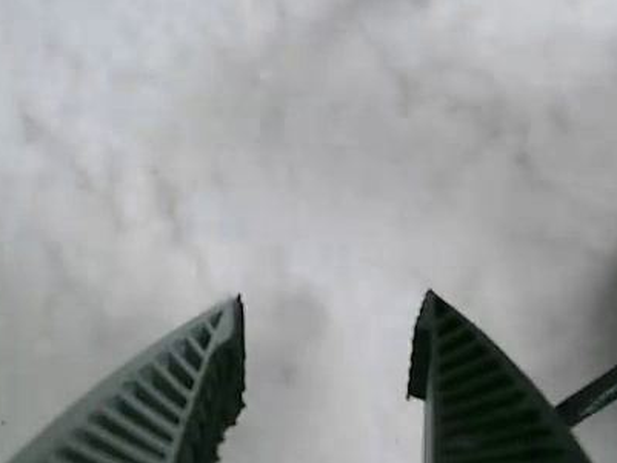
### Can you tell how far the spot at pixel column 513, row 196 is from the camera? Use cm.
Approximately 16.5 centimetres

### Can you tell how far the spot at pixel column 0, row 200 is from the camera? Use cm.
Approximately 19.7 centimetres

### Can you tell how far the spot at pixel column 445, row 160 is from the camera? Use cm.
Approximately 17.0 centimetres

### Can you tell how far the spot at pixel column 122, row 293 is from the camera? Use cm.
Approximately 18.2 centimetres

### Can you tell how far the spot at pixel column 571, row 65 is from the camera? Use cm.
Approximately 16.9 centimetres

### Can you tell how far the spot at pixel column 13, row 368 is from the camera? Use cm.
Approximately 18.4 centimetres

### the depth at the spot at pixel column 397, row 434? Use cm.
Approximately 15.9 centimetres

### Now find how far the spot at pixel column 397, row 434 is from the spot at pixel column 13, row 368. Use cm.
Approximately 10.1 centimetres

